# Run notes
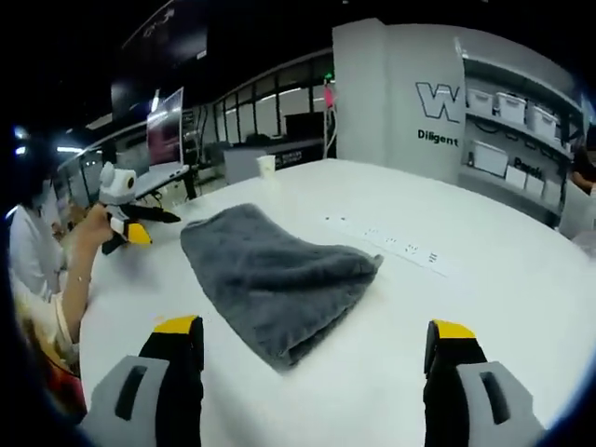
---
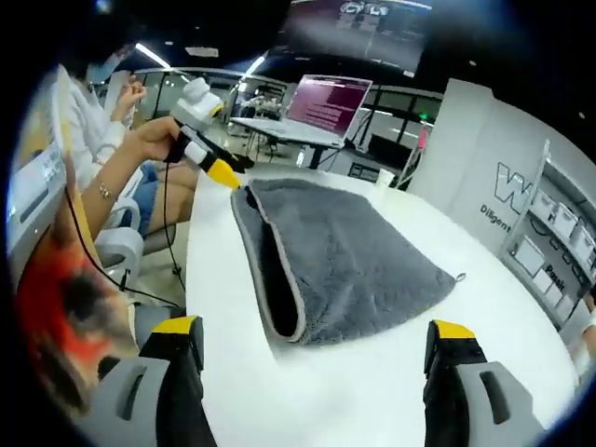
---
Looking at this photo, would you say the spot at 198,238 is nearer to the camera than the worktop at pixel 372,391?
no
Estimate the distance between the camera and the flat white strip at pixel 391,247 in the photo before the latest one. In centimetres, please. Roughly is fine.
33
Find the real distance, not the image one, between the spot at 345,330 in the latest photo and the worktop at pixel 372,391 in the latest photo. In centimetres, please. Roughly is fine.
7
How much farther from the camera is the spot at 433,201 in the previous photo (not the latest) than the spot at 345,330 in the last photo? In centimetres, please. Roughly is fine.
33
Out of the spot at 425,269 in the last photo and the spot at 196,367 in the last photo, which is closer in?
spot at 196,367 in the last photo
